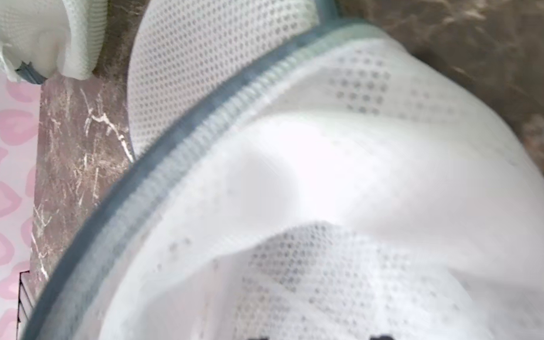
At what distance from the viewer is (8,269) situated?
690mm

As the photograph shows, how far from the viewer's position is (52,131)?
552 mm

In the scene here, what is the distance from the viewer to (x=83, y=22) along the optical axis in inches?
12.98

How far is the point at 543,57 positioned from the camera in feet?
0.349

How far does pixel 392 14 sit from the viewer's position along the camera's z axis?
14.6 cm

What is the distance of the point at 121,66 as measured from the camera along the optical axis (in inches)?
14.23

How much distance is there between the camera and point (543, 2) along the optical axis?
106 millimetres

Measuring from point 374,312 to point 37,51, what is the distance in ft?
1.187

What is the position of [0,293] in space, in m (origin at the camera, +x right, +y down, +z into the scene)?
(-0.427, 0.179, 0.693)

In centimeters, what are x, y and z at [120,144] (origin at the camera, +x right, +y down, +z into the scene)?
(-13.3, -2.2, 36.6)

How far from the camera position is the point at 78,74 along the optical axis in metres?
0.393

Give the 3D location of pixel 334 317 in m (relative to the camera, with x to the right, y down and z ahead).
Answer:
(0.024, 0.051, 0.150)

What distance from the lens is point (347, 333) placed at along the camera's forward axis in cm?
14.7
